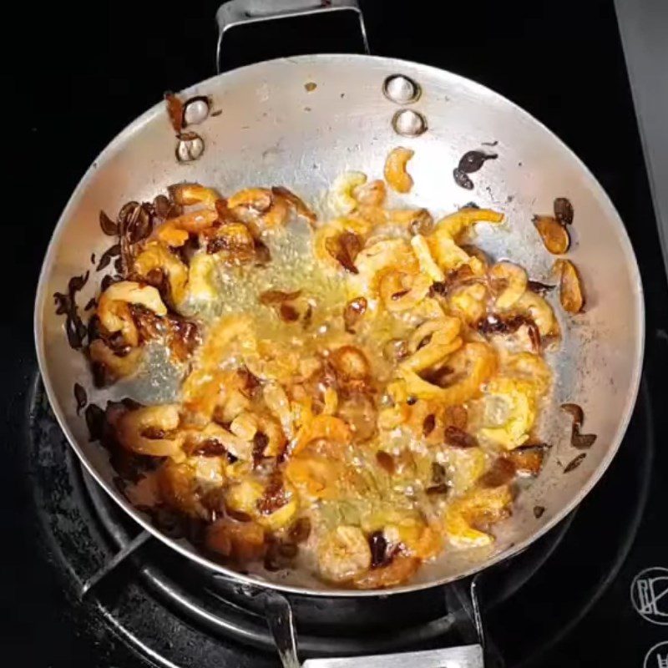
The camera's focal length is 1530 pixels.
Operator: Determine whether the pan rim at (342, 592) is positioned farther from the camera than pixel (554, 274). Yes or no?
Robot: No.
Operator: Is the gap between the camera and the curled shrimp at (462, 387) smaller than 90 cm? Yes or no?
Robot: Yes.
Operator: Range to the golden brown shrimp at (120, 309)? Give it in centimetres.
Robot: Approximately 67.5 cm.
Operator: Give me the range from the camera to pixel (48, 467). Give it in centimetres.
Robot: Approximately 63.2 cm.
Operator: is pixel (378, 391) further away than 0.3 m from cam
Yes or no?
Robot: Yes.
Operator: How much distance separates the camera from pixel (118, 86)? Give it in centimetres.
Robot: Approximately 72.6 cm.
